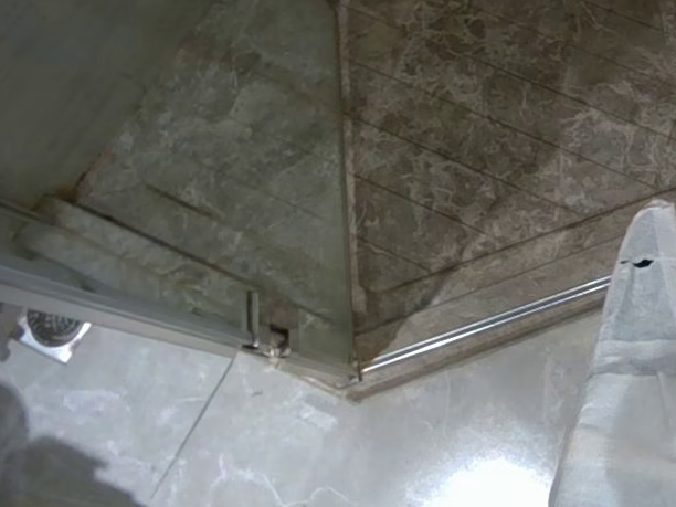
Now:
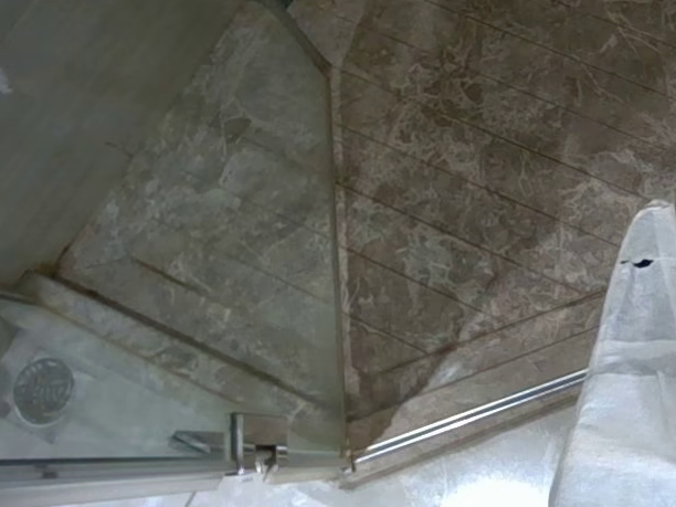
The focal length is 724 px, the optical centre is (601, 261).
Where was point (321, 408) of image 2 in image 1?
[329, 323]
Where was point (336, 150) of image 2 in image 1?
[343, 83]
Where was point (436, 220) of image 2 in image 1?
[440, 147]
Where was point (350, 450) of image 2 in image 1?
[357, 361]
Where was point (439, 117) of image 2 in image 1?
[443, 51]
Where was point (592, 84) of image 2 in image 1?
[589, 19]
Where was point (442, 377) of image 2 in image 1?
[445, 294]
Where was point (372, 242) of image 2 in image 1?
[378, 168]
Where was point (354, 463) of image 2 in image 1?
[360, 372]
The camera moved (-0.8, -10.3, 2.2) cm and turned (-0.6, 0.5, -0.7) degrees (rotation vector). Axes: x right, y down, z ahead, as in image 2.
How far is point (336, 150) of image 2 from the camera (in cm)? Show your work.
In image 1: (343, 83)
Lens distortion: small
Without the rotation = (343, 83) rotated by (0.6, -0.5, 0.7) degrees = (337, 71)
Shift in y = 71 - 150 = -79 px
Pixels from centre = 71 - 261 = -190 px
Depth = (focal length * move down - pixels from centre * move ahead) / shift = (724 * (-10.3) - (-190) * 2.2) / (-79) = (-7457.2 - (-418)) / (-79) = -7039.2 / (-79) = 89.1 cm
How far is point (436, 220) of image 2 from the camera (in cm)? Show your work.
In image 1: (440, 147)
Lens distortion: small
Without the rotation = (440, 147) rotated by (0.6, -0.5, 0.7) degrees = (435, 137)
Shift in y = 137 - 220 = -83 px
Pixels from centre = 137 - 261 = -124 px
Depth = (focal length * move down - pixels from centre * move ahead) / shift = (724 * (-10.3) - (-124) * 2.2) / (-83) = (-7457.2 - (-272.8)) / (-83) = -7184.4 / (-83) = 86.6 cm
